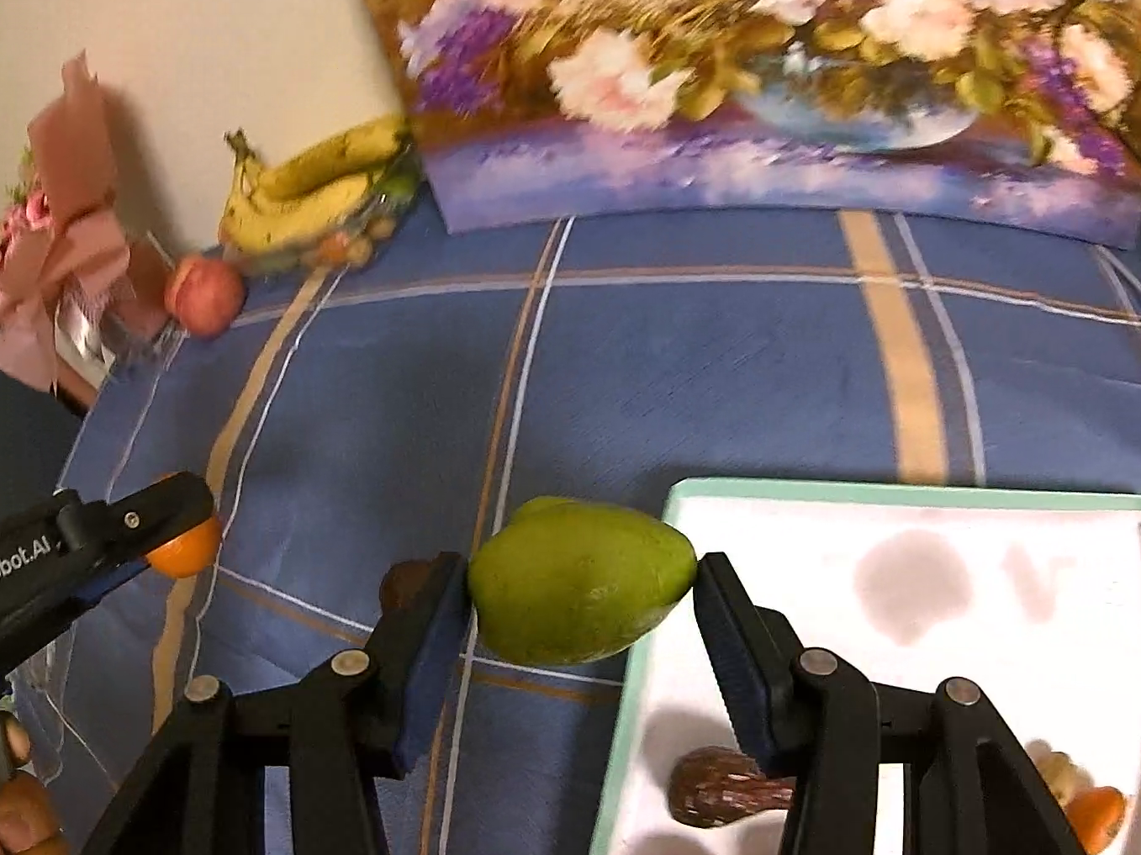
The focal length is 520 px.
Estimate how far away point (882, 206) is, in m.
0.28
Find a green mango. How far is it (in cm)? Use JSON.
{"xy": [573, 580], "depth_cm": 9.6}
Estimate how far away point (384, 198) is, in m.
0.37
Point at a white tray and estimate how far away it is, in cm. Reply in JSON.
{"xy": [923, 603], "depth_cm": 17.3}
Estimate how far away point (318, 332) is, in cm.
35.2
